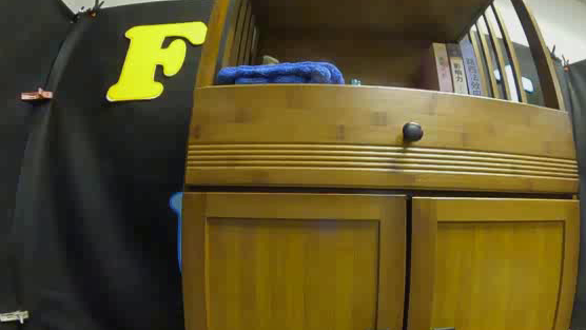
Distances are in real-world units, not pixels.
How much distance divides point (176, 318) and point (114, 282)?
8.69 inches

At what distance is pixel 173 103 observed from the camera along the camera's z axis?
0.981 metres

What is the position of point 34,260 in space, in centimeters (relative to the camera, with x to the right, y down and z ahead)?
(-79.7, 29.0, 76.3)

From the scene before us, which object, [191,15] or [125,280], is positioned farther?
[191,15]

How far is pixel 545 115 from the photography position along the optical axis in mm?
357

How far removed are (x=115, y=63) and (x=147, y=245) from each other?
2.314 feet

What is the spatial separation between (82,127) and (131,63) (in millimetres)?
288

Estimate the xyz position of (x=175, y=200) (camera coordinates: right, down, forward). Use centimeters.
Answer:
(-33.5, 10.8, 91.2)

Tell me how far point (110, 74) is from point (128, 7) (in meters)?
0.369

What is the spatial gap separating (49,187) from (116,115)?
33.6 centimetres

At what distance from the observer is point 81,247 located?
2.736 feet

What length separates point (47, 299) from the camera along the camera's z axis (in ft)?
2.438

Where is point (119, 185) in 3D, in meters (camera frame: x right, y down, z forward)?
(-0.517, 0.053, 0.910)

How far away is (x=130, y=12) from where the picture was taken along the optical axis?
3.562 feet

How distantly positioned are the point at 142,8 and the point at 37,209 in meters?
0.891

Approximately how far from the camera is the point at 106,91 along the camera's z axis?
98.5cm

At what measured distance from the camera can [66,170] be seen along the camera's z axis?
0.885m

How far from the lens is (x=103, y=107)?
971 millimetres

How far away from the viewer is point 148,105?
98.0cm
